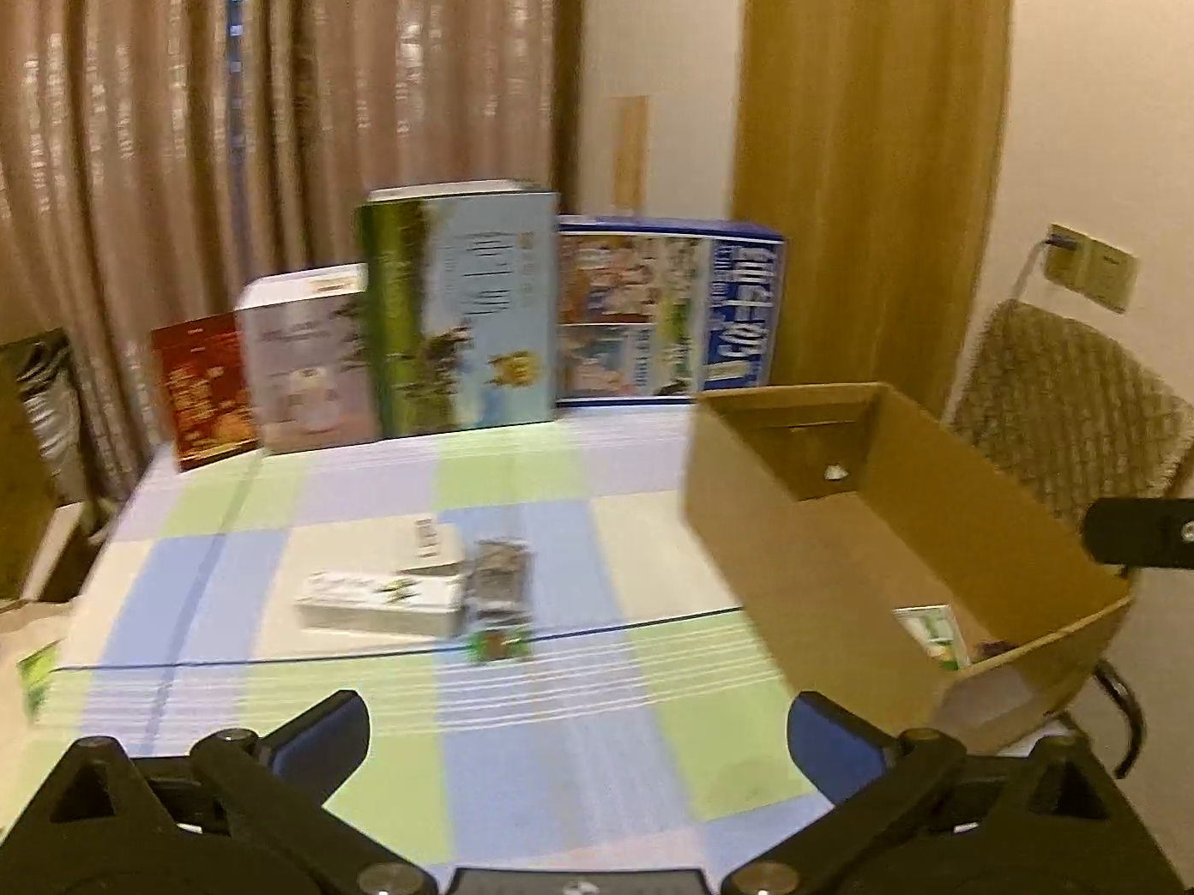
If a camera's view just spans the small white box @ (x=336, y=598), would the cardboard box @ (x=836, y=506) at that same distance fit inside it too?
no

Turning the camera which way, left or right, would succeed in moving the small white box @ (x=336, y=598) toward the centre of the frame?
left

